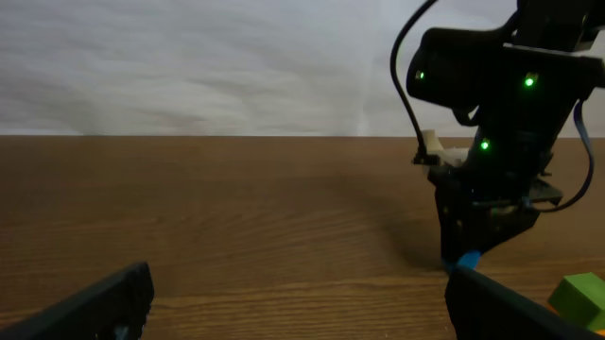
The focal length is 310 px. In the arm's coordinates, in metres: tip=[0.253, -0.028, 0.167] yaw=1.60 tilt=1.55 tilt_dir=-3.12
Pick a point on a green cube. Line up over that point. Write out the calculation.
Green cube: pixel (584, 298)
Where the gripper would land: below the picture
Error right in the picture: about 0.209 m
Error up in the picture: about 0.093 m
Picture right, in the arm's axes = (cos(yaw), sin(yaw)) = (cos(1.60), sin(1.60)) = (-0.029, 1.000)
Picture up, in the arm's axes = (-sin(yaw), cos(yaw)) = (-1.000, -0.029)
Move = error right * picture right + error up * picture up = 0.209 * (-0.029, 1.000) + 0.093 * (-1.000, -0.029) = (-0.099, 0.206) m
Goal = tip + move = (0.253, -0.028) + (-0.099, 0.206) = (0.154, 0.178) m
Distance to move = sqrt((-0.099)^2 + 0.206^2) = 0.229 m
Lined up to begin with (within 0.02 m)? 0.229 >= 0.02, so no
